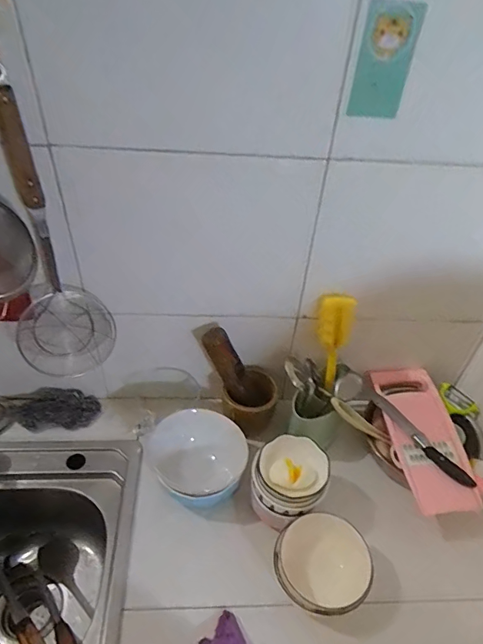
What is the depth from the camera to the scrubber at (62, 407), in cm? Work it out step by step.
Opposite edges: (13, 412), (102, 407)
Real span across the view ≈ 15.8 cm
Span in the image = √((102 - 13)² + (412 - 407)²) = 89 px
Focal length ≈ 460 px
Depth = focal length × real span / span in the image = 460 × 15.8 / 89 = 81.7 cm
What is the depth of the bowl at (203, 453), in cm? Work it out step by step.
Opposite edges: (144, 454), (249, 454)
Real span across the view ≈ 16.6 cm
Span in the image = 249 - 144 = 105 px
Depth = focal length × real span / span in the image = 460 × 16.6 / 105 = 72.7 cm
